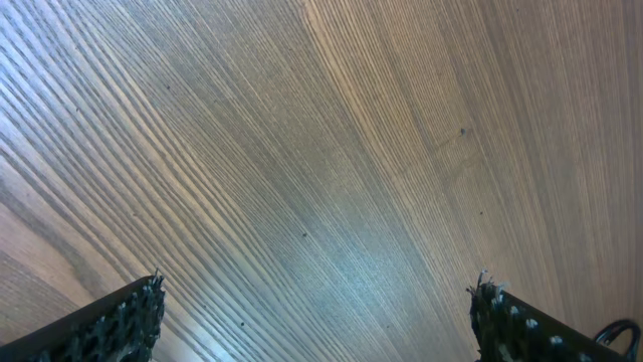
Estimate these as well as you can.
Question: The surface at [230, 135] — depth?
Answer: 25.0 centimeters

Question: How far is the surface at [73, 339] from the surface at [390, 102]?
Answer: 26.1 centimeters

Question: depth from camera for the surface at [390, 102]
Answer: 27.9 centimeters

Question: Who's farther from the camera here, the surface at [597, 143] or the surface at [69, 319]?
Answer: the surface at [597, 143]

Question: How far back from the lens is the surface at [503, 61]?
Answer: 29.7 centimeters

